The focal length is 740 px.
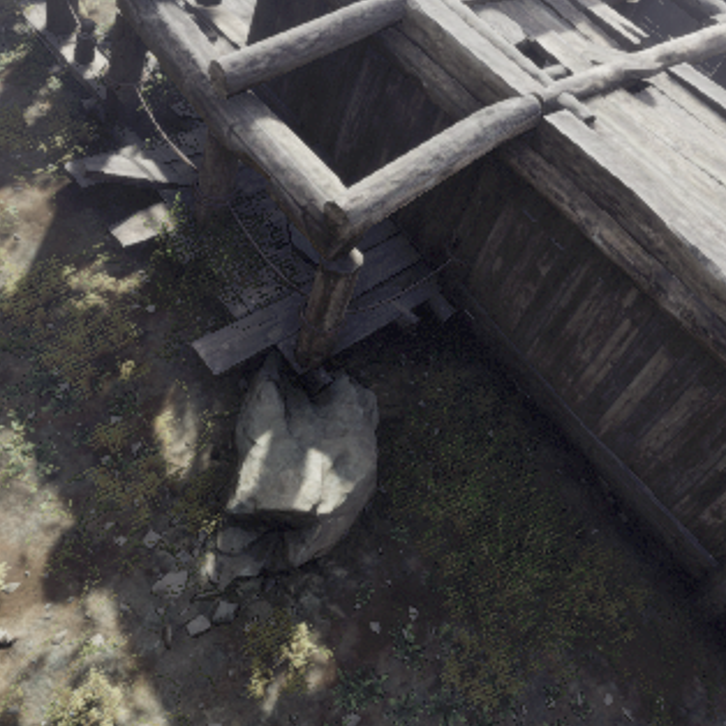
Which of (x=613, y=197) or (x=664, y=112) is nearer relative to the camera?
(x=613, y=197)

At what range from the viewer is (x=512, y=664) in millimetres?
7948

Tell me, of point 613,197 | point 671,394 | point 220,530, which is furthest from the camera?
point 220,530

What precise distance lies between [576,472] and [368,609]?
116 inches

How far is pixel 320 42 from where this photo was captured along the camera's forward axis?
7.92 metres

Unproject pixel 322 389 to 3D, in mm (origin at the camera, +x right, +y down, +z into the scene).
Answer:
(-400, 230, 8963)

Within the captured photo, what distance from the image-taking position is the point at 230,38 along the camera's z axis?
39.3 ft

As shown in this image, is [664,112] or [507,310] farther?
[507,310]

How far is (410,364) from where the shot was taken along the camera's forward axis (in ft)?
31.4

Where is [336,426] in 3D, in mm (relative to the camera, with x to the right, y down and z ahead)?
(-221, 615, 8495)

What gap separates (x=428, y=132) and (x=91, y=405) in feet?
15.9

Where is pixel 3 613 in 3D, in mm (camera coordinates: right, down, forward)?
(-3040, 2071, 7711)

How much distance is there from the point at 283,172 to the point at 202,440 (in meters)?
3.11

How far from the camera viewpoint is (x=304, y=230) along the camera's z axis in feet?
24.5

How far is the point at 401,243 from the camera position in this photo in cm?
999

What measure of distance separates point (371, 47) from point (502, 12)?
5.70 ft

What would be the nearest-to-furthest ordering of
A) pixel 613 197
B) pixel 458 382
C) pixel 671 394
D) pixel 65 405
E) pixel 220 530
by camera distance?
pixel 613 197, pixel 671 394, pixel 220 530, pixel 65 405, pixel 458 382

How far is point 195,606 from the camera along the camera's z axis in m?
7.92

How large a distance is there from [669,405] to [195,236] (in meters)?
5.76

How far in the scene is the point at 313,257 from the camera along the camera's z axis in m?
9.63

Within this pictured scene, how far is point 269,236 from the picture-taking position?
32.4ft

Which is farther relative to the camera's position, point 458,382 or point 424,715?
point 458,382

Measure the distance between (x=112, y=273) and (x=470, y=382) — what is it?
14.9 feet
